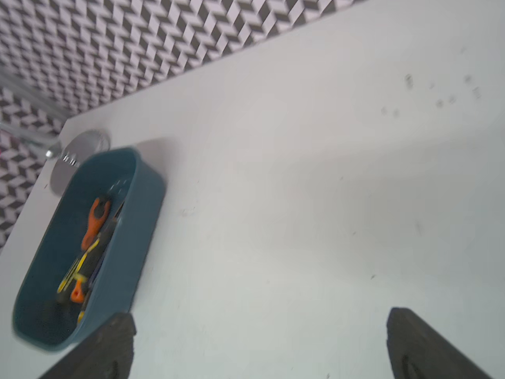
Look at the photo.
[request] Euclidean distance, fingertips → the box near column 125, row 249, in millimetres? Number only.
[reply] 280
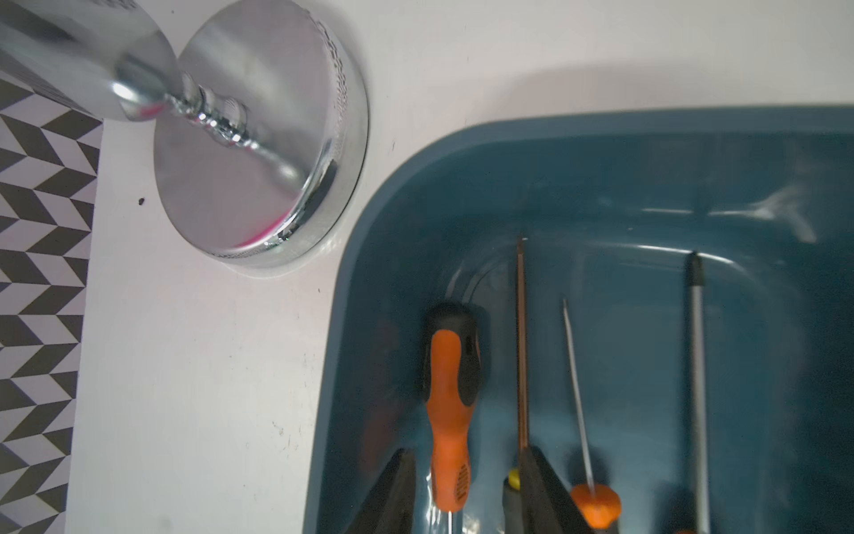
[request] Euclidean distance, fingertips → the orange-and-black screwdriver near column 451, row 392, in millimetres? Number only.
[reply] 30
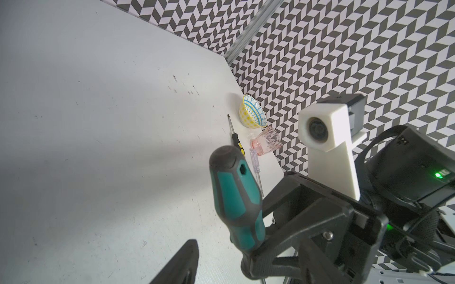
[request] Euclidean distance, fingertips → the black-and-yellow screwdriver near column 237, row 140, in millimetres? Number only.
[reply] 380
